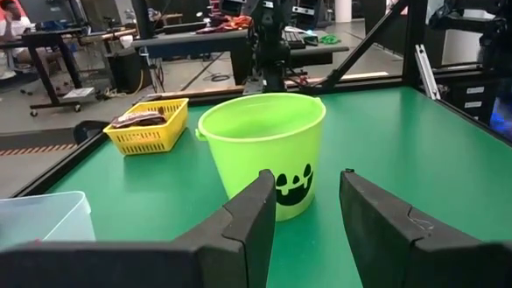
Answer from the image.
Query: How should I move, left or right, to get my gripper in line with the lime-green bucket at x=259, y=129?
Result: left
Query: How far is the lime-green bucket from where the picture was taken? Give it in millimetres. A rough figure will do.
Result: approx. 411 mm
